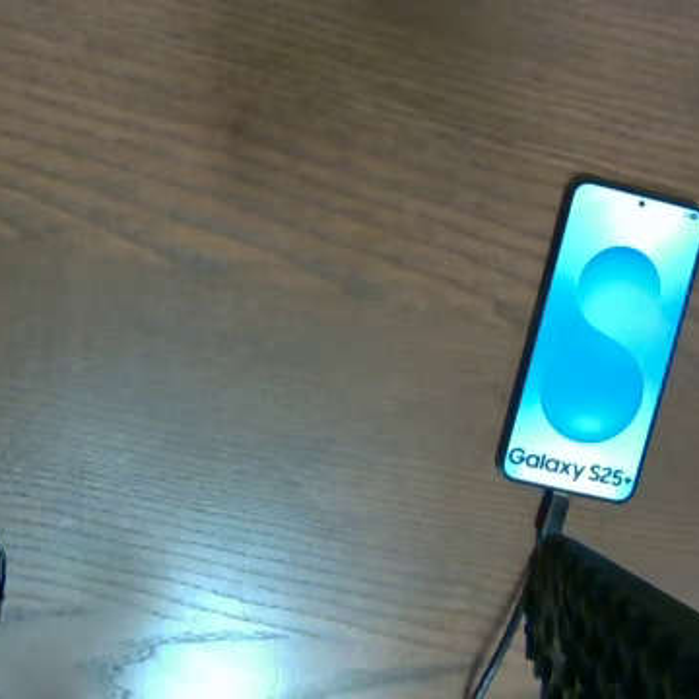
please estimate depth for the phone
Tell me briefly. I'd estimate 31.6 cm.
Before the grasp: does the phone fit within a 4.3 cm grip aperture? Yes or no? no
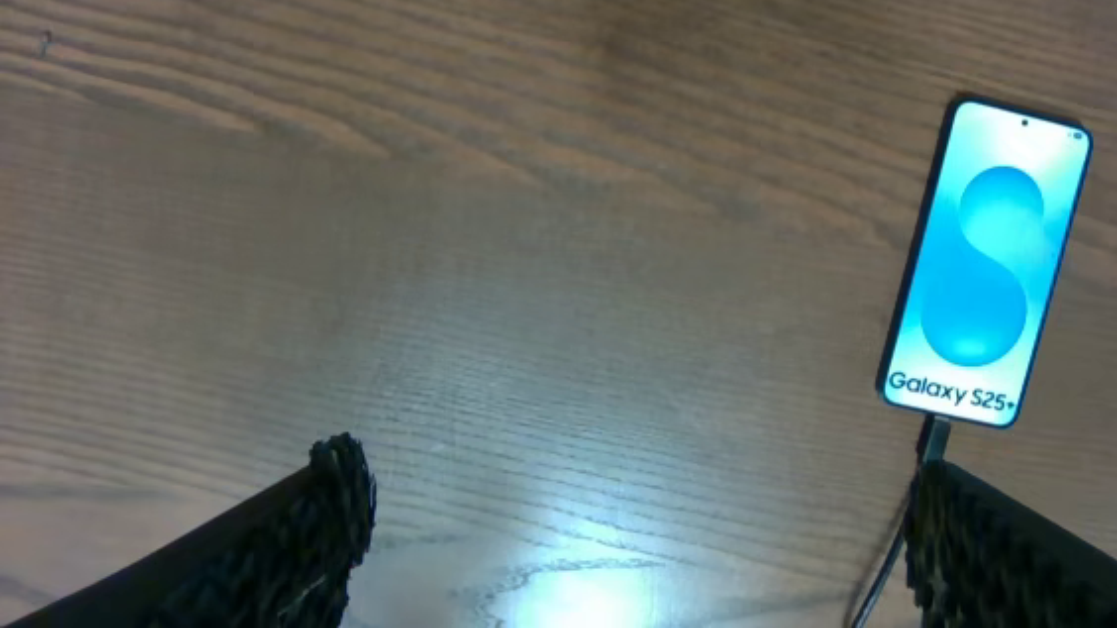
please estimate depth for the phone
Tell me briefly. I'd estimate 31.6 cm.
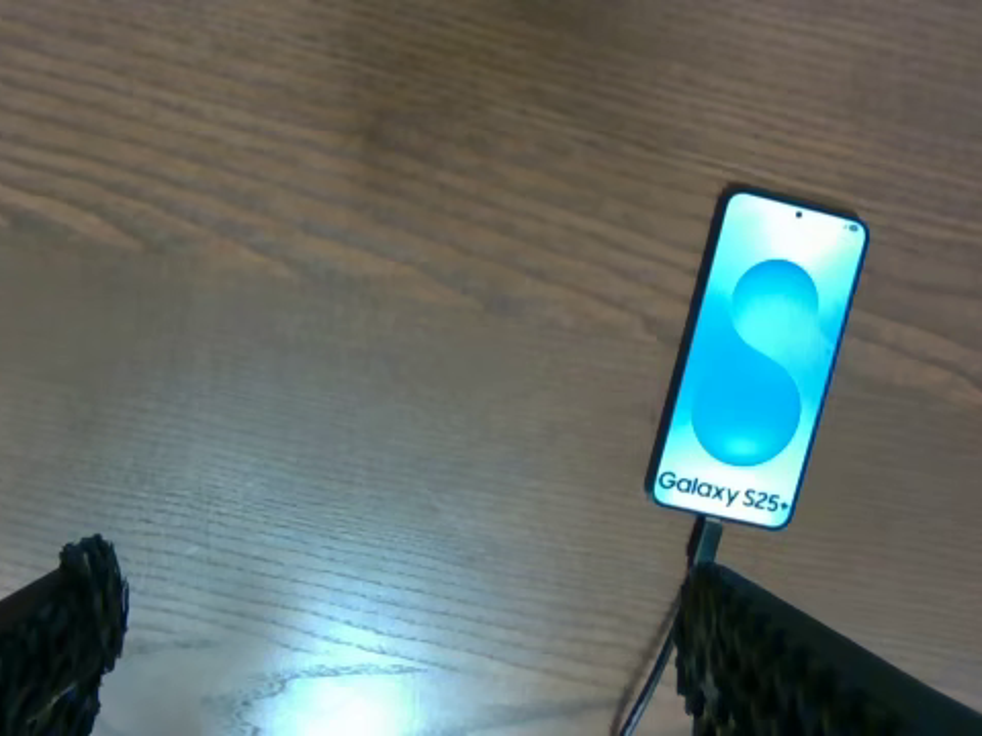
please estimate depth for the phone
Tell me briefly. I'd estimate 31.6 cm.
